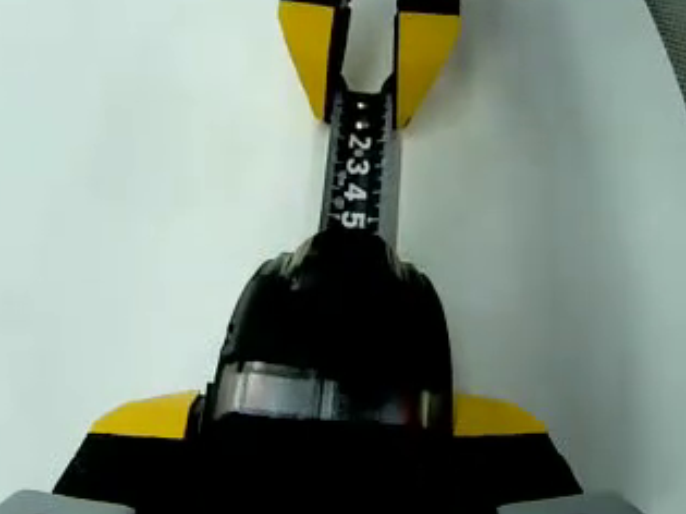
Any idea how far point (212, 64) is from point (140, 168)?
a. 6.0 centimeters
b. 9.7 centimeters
a.
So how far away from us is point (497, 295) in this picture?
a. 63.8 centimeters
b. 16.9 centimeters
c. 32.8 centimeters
b.
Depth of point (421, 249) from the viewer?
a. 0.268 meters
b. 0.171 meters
b.
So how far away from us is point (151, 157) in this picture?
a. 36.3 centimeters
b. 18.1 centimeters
b.
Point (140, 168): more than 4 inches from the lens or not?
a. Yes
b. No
a.
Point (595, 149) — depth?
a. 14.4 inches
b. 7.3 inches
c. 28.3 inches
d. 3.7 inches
b.
